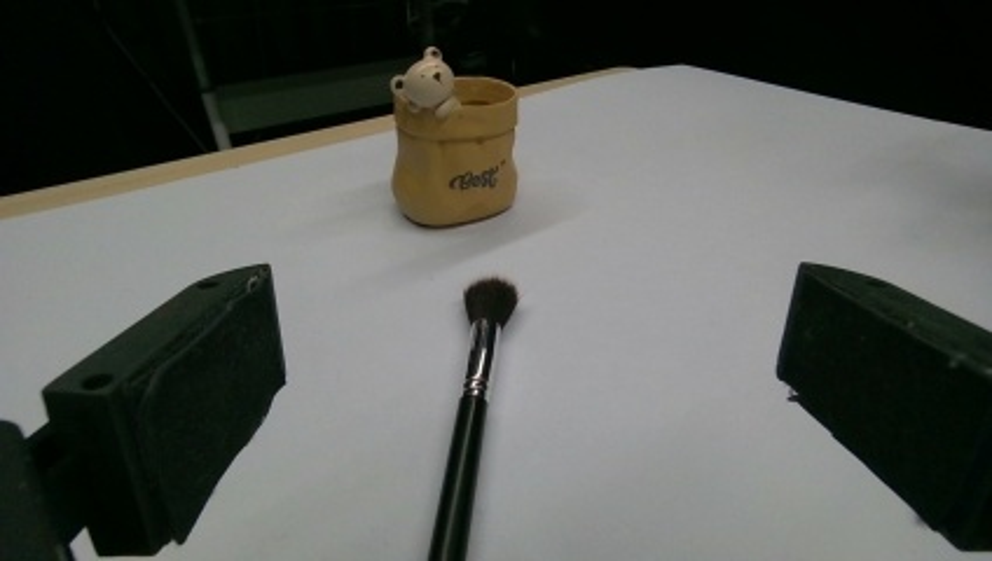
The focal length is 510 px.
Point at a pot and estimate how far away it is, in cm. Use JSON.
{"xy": [455, 150], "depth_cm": 30.2}
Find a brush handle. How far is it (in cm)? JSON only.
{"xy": [469, 421], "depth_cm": 19.1}
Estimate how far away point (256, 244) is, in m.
0.308
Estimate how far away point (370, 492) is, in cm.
17.5
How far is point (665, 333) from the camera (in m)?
0.244
